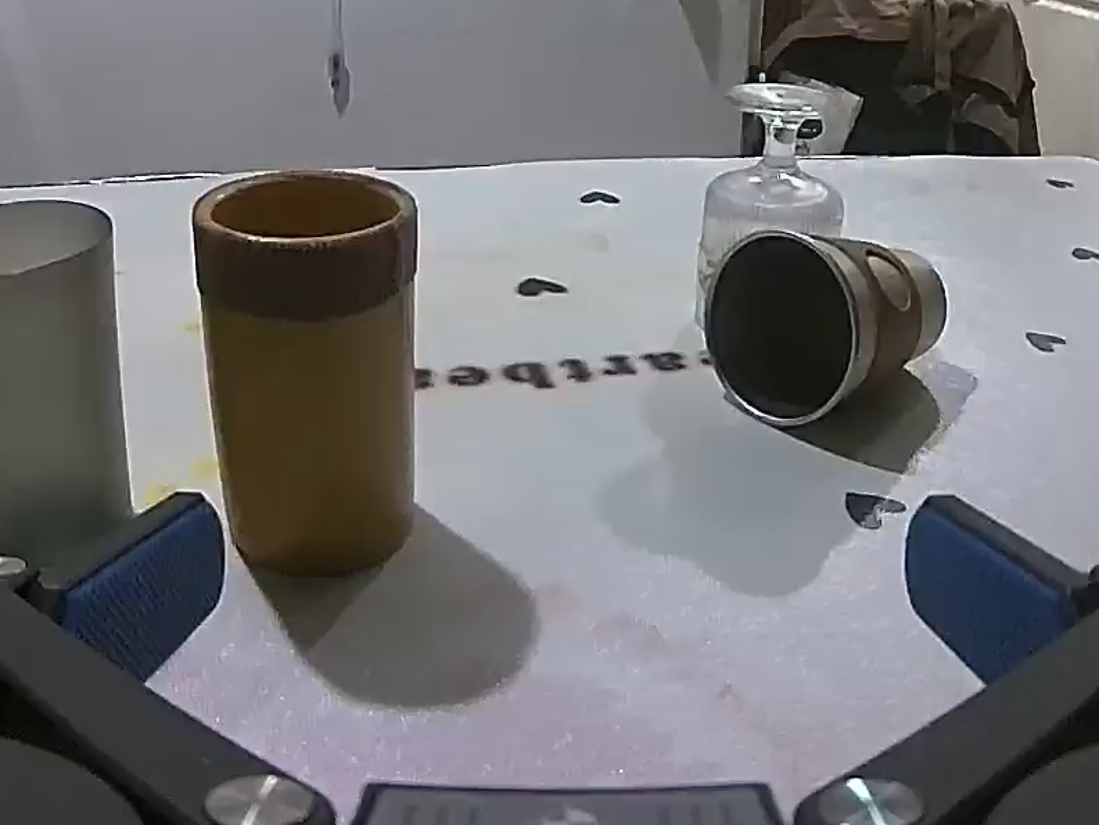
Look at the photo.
Imagine someone sliding the upright tan cup over to the grey tumbler. Right or left, in the image?
Left
The upright tan cup narrower than 3.5cm?
No
